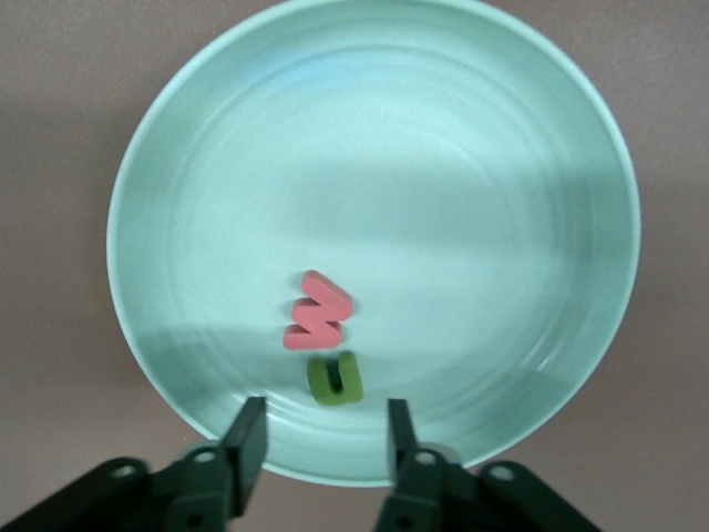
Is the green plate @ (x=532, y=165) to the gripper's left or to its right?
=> right
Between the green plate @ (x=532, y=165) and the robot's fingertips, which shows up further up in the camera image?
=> the green plate @ (x=532, y=165)
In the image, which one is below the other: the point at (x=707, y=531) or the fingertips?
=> the point at (x=707, y=531)
